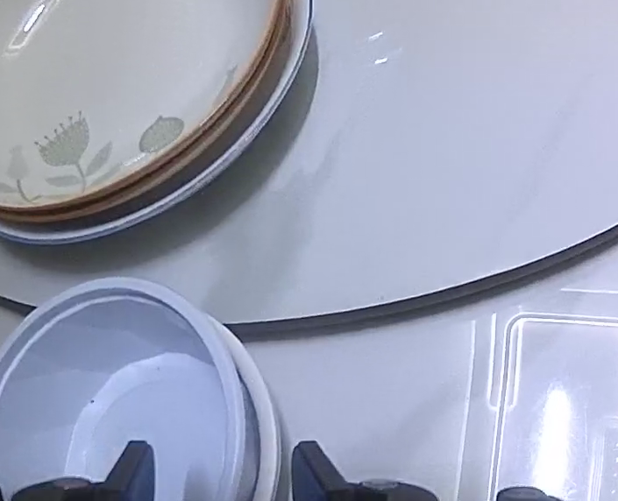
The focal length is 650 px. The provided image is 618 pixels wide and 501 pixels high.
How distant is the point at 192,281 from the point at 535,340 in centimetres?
14.1

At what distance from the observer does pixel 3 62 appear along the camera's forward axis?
302 mm

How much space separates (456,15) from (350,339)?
158mm

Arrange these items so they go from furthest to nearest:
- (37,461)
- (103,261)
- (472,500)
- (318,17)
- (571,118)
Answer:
(318,17)
(103,261)
(571,118)
(472,500)
(37,461)

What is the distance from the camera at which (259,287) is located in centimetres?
25.8

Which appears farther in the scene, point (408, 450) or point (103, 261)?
point (103, 261)

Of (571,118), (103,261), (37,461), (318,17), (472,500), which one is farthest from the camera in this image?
(318,17)

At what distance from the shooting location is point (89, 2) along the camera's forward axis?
12.37 inches

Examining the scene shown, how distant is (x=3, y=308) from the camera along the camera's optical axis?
31.3cm

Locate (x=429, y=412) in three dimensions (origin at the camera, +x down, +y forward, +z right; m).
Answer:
(0.061, 0.242, 0.047)

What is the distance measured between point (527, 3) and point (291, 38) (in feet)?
0.392

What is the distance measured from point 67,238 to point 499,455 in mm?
188

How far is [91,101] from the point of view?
291 mm

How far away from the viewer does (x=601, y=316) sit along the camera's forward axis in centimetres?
23.8

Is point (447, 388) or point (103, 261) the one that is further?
point (103, 261)

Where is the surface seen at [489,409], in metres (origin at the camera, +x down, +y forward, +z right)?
(0.059, 0.236, 0.070)

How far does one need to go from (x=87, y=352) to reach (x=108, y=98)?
14.3cm

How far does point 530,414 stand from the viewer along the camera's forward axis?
0.758 ft

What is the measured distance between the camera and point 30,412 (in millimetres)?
184

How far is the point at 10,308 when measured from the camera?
1.020 ft

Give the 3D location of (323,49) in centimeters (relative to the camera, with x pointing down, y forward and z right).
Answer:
(-9.5, 29.9, 0.8)

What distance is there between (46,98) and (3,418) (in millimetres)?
178

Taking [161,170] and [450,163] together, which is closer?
[161,170]
